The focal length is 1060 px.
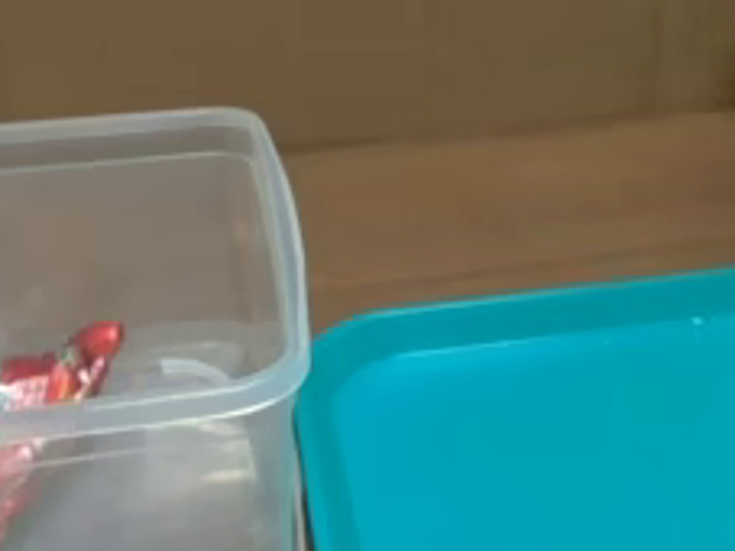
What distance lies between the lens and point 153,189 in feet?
1.29

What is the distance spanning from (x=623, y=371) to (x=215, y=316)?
165 mm

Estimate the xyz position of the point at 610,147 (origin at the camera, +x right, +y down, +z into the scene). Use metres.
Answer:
(0.144, -0.076, 0.618)

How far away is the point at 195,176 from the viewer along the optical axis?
39.1 cm

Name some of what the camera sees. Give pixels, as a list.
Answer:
- clear tub (244, 283)

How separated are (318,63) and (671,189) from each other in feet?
0.69

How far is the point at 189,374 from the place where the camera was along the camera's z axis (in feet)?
1.37

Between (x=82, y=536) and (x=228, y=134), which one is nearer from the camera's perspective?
(x=82, y=536)

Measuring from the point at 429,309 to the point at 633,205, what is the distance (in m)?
0.17

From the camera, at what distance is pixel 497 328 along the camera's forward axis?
437 mm

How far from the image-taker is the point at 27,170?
1.263 feet

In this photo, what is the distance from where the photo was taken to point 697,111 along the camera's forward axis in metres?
0.66

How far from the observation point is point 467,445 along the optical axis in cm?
38.2

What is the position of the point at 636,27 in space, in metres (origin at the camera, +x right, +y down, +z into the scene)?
(0.162, -0.149, 0.629)

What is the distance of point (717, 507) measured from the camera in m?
0.35

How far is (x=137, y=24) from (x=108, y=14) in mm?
16

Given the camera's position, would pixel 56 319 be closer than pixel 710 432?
No

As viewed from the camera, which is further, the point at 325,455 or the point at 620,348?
the point at 620,348
